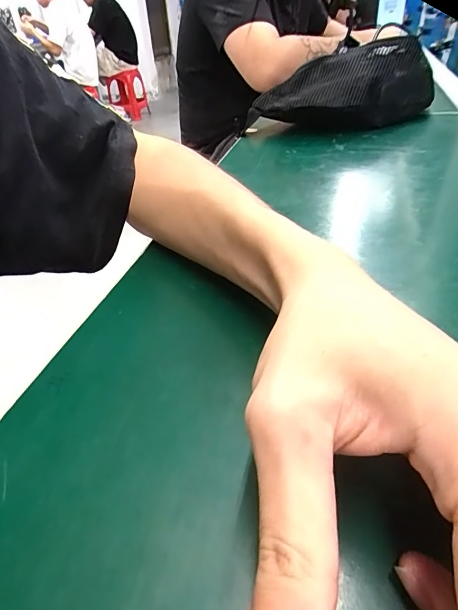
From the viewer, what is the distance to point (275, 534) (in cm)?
9.5

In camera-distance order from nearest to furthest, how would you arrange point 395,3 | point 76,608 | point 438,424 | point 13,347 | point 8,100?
point 438,424 → point 76,608 → point 8,100 → point 13,347 → point 395,3

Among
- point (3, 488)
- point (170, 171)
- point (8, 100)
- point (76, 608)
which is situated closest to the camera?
point (76, 608)

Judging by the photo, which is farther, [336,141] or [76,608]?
[336,141]

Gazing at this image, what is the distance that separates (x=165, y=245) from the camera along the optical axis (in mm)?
292

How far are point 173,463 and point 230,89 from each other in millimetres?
909

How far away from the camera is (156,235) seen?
0.956 ft

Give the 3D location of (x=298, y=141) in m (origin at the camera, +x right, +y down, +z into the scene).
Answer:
(0.092, -0.217, 0.499)

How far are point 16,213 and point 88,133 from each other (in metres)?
0.078

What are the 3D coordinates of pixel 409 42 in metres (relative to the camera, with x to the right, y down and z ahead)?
(0.242, -0.353, 0.505)

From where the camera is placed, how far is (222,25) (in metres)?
0.815

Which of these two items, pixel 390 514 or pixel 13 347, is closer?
pixel 390 514

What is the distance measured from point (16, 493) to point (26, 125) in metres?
0.200

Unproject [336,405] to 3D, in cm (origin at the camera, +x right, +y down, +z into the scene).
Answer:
(3.1, 2.9, 10.9)

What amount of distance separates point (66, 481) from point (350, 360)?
0.126m

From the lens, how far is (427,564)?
0.109 m

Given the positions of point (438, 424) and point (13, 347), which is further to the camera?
point (13, 347)

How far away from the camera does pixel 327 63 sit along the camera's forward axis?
20.13 inches

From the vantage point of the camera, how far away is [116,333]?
22.9 centimetres

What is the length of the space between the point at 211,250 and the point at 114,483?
0.440ft

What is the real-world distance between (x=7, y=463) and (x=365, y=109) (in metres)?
0.525

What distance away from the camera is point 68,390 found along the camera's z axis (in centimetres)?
19.4

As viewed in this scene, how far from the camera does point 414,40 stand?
500 millimetres
